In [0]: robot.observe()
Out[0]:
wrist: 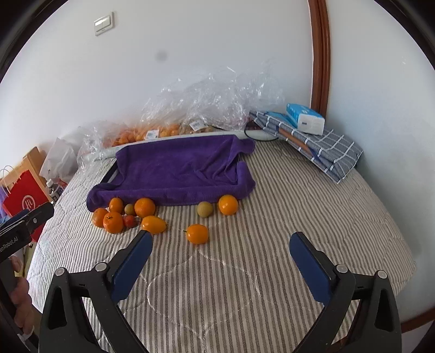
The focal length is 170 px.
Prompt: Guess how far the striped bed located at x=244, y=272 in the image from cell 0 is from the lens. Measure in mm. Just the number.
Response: 208

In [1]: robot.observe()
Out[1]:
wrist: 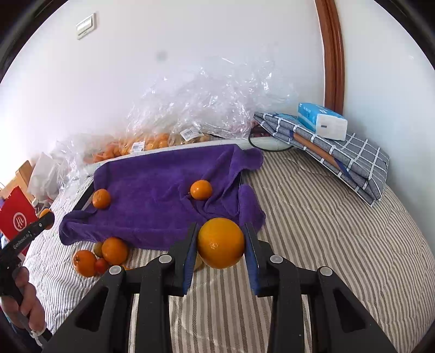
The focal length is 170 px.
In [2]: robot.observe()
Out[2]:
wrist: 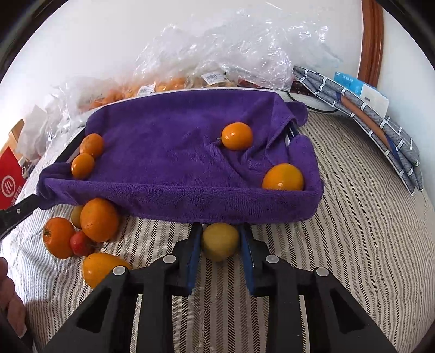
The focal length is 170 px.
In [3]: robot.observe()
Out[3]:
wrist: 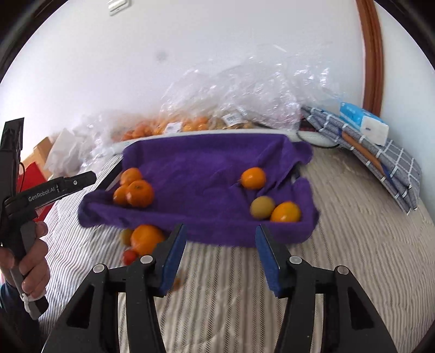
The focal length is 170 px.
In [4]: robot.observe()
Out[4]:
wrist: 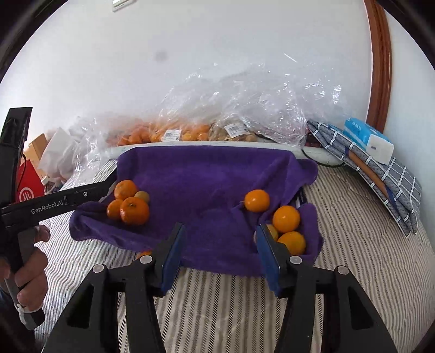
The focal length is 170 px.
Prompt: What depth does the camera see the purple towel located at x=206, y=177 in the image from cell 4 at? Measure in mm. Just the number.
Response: 284

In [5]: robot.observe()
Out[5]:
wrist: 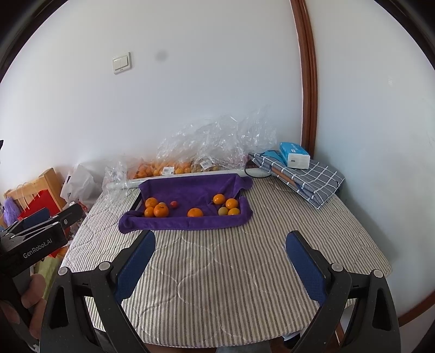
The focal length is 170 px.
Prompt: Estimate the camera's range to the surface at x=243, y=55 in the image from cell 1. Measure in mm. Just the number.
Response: 382

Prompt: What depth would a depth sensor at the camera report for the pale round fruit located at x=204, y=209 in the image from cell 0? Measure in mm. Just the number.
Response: 275

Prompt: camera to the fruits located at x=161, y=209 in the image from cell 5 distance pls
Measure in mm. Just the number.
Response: 436

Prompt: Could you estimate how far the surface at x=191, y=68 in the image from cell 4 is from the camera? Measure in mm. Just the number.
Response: 370

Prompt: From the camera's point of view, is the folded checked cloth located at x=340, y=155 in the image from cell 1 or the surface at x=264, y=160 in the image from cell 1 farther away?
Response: surface at x=264, y=160 in the image from cell 1

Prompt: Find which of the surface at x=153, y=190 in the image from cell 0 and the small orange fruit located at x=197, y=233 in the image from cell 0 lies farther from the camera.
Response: surface at x=153, y=190 in the image from cell 0

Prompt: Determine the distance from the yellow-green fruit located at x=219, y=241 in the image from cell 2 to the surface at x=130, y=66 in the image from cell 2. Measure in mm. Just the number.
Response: 488

